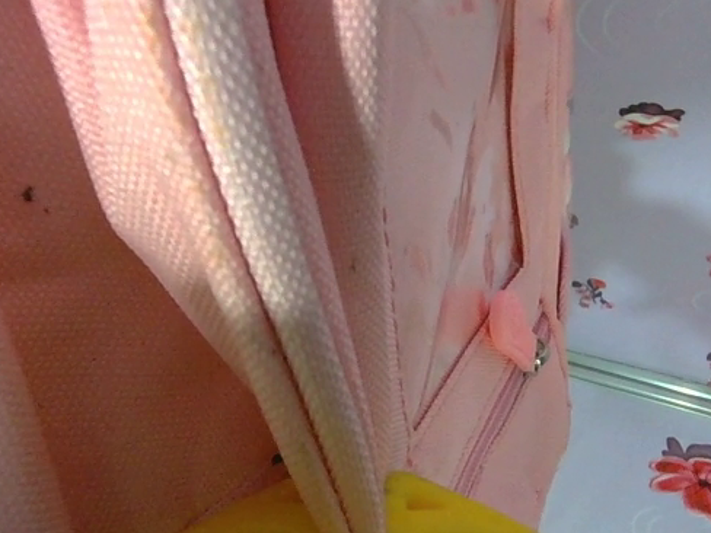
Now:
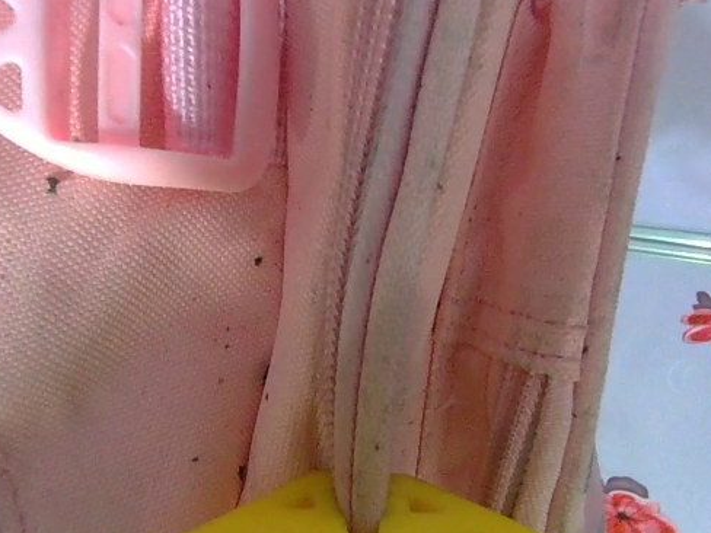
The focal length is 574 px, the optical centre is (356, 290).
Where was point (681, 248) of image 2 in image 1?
[652, 389]
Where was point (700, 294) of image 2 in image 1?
[669, 440]
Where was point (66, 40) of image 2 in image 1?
out of view
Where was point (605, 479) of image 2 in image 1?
out of view
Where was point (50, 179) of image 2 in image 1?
out of view
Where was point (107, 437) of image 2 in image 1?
out of view
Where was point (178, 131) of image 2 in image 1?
out of view
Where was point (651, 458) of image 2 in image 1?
out of view
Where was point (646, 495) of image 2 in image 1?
out of view
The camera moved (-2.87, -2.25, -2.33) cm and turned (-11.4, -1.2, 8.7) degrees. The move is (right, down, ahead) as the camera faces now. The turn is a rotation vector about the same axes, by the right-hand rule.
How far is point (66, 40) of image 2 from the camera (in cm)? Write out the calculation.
Same point in image 1: out of view, so can't triangulate
Depth by eye ≈ 7.0 cm
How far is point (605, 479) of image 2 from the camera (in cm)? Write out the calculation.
Same point in image 1: out of view, so can't triangulate
Depth by eye ≈ 73.6 cm
